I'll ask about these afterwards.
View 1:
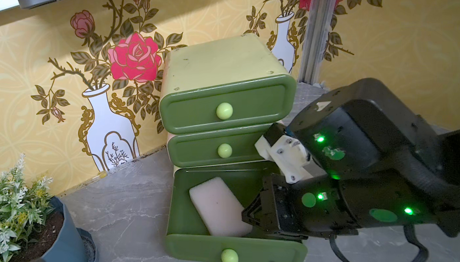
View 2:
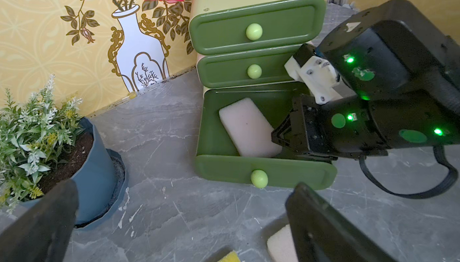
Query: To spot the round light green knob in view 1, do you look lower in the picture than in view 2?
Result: yes
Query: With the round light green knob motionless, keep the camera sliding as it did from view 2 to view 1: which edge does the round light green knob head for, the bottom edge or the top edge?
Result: the bottom edge
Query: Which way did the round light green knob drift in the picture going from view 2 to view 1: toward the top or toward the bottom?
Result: toward the bottom
